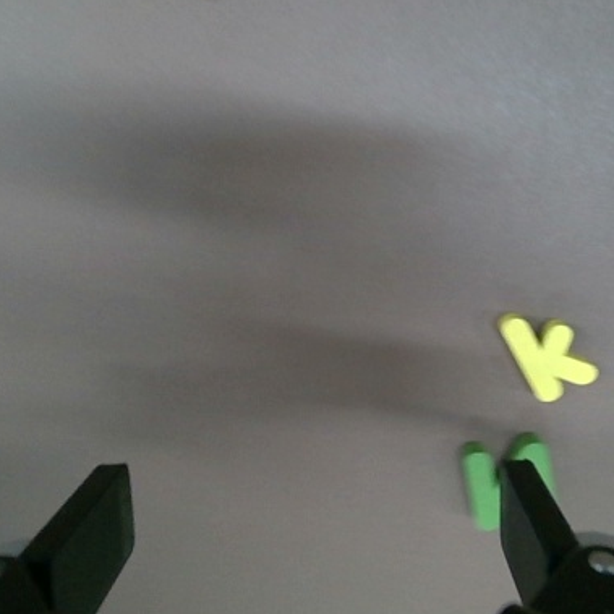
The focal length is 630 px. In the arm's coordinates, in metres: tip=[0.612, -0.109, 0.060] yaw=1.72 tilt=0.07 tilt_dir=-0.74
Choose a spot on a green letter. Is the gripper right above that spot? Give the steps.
Green letter: pixel (483, 493)
Where the gripper would land: (336, 377)
Error right in the picture ≈ 0.053 m
Error up in the picture ≈ -0.041 m
Picture right, in the arm's axes = (cos(yaw), sin(yaw)) = (cos(1.72), sin(1.72)) = (-0.149, 0.989)
Picture up, in the arm's axes = (-sin(yaw), cos(yaw)) = (-0.989, -0.149)
Move = error right × picture right + error up × picture up = 0.053 × (-0.149, 0.989) + (-0.041) × (-0.989, -0.149) = (0.033, 0.059) m
Target = tip + move = (0.612, -0.109) + (0.033, 0.059) = (0.645, -0.050) m
Length of the move = √(0.033² + 0.059²) = 0.068 m
Lined up (within 0.02 m)? 0.068 ≥ 0.02, so no
